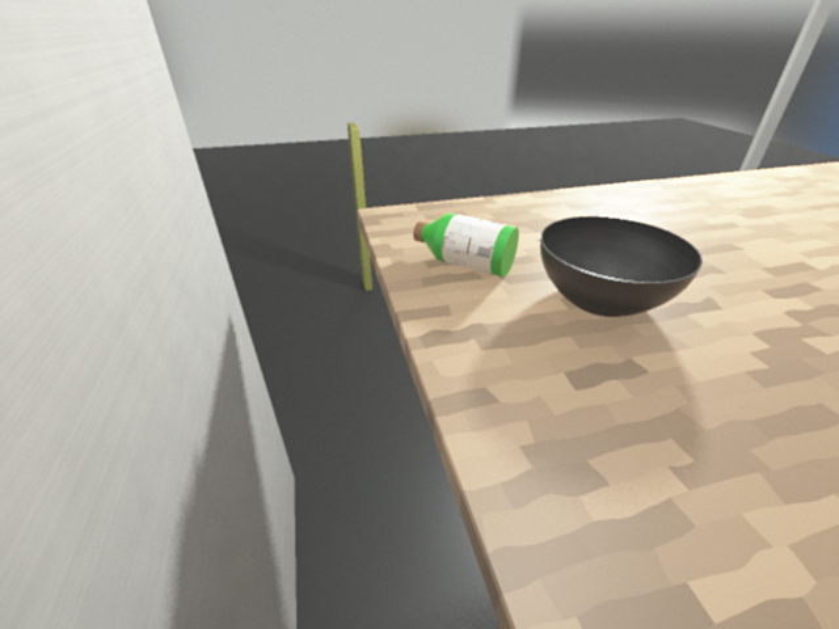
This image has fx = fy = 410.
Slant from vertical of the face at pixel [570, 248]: 32 deg
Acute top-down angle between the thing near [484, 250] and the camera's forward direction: 61 deg
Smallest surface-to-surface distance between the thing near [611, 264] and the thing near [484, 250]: 38 mm
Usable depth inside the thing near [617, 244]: 70 mm
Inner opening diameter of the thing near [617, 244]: 170 mm
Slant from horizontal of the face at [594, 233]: 71 deg
